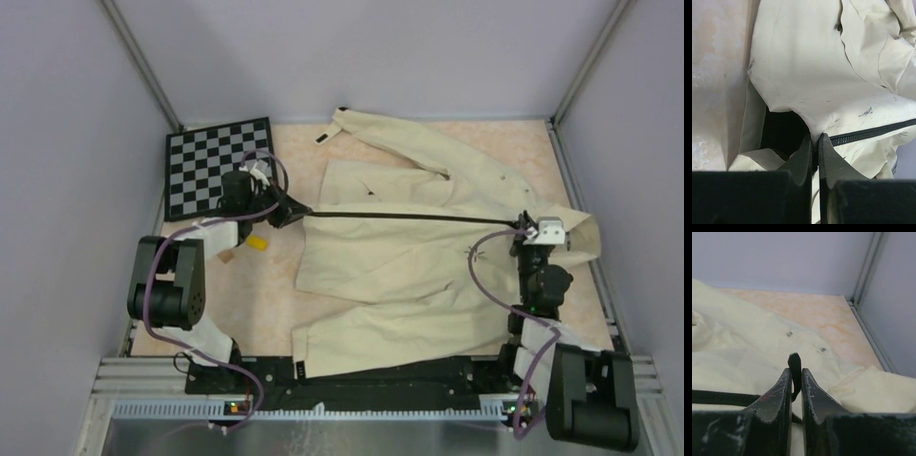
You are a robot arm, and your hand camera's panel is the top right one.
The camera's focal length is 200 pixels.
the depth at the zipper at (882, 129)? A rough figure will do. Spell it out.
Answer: twenty-two centimetres
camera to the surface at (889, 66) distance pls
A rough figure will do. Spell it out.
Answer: forty centimetres
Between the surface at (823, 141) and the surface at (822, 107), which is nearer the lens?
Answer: the surface at (823, 141)
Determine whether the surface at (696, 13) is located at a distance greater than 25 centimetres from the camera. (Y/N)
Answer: N
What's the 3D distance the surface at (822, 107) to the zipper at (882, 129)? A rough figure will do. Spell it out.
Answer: nine centimetres
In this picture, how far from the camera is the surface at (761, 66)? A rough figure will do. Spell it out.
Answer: twenty centimetres
